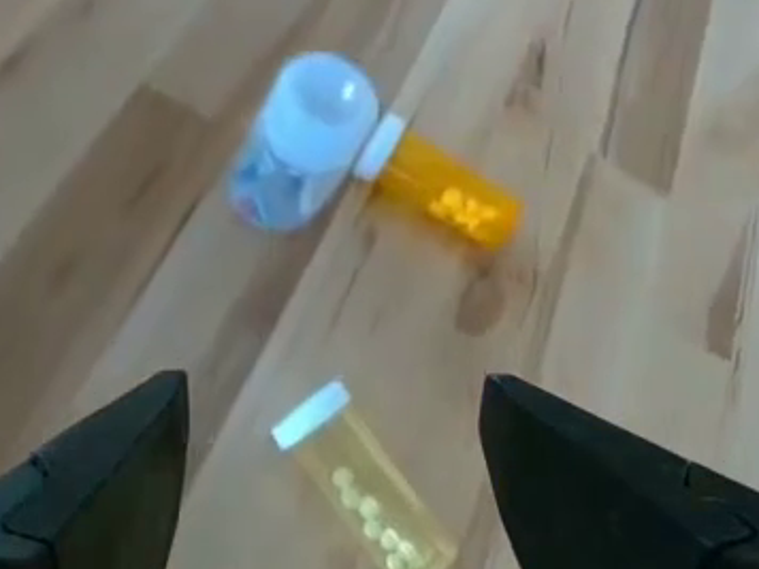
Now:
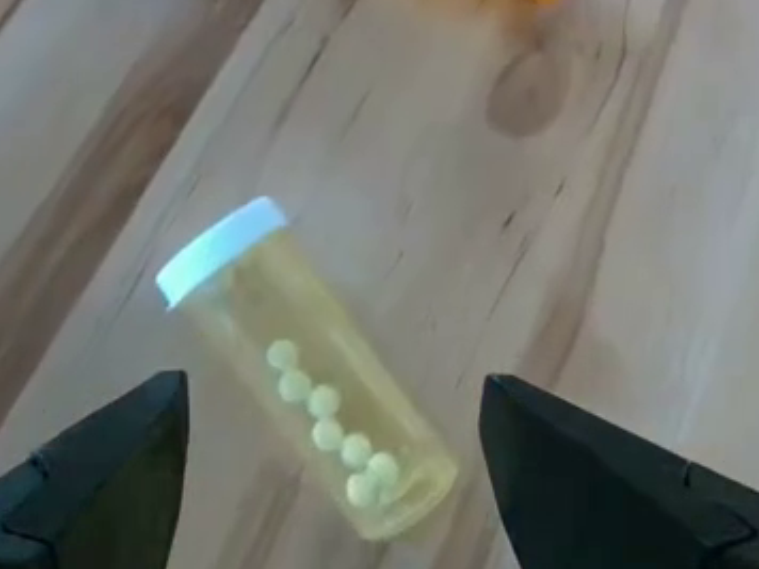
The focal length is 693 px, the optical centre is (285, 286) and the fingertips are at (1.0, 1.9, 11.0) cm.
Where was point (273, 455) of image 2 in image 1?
[339, 544]
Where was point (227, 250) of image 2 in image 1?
[319, 415]
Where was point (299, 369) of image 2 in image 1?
[352, 486]
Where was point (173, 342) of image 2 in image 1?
[282, 472]
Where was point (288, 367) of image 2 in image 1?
[345, 485]
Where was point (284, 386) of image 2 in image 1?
[345, 498]
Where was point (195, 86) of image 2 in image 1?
[279, 301]
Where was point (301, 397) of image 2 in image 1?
[355, 505]
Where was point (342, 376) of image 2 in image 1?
[380, 490]
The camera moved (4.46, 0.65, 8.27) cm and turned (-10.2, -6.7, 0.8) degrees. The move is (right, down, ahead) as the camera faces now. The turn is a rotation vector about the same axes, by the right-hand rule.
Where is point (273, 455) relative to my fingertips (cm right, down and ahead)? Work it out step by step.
Match in image 1: (339, 544)
Lens distortion: small
With the camera's turn undone = (339, 544) rotated by (10.2, 6.7, -0.8) degrees = (420, 412)
Disparity in x = 420 - 273 = 147 px
Pixels from centre = 420 - 285 = 135 px
Depth = (focal length * move right - pixels from centre * move ahead) / disparity = (693 * 4.46 - 135 * 8.27) / 147 = (3090.78 - 1116.45) / 147 = 1974.33 / 147 = 13.4 cm
Right of the camera = (x - centre x) * depth / focal length = (273 - 285) * 13.4 / 693 = -0.2 cm
Down from the camera = (y - centre y) * depth / focal length = (455 - 286) * 13.4 / 693 = 3.3 cm
From the fingertips = (right, down, depth) - fingertips = (-0.2, 3.3, 13.4) - (1.0, 1.9, 11.0) = (-1.2, 1.4, 2.4) cm
Between the fingers? no
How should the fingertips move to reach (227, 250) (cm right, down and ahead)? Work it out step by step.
Match in image 1: (319, 415)
Lens distortion: small
With the camera's turn undone = (319, 415) rotated by (10.2, 6.7, -0.8) degrees = (401, 290)
Disparity in x = 401 - 227 = 174 px
Pixels from centre = 401 - 285 = 116 px
Depth = (focal length * move right - pixels from centre * move ahead) / disparity = (693 * 4.46 - 116 * 8.27) / 174 = (3090.78 - 959.32) / 174 = 2131.46 / 174 = 12.2 cm
Right of the camera = (x - centre x) * depth / focal length = (227 - 285) * 12.2 / 693 = -1.0 cm
Down from the camera = (y - centre y) * depth / focal length = (250 - 286) * 12.2 / 693 = -0.6 cm
From the fingertips = (right, down, depth) - fingertips = (-1.0, -0.6, 12.2) - (1.0, 1.9, 11.0) = (-2.0, -2.5, 1.2) cm
Between the fingers? no
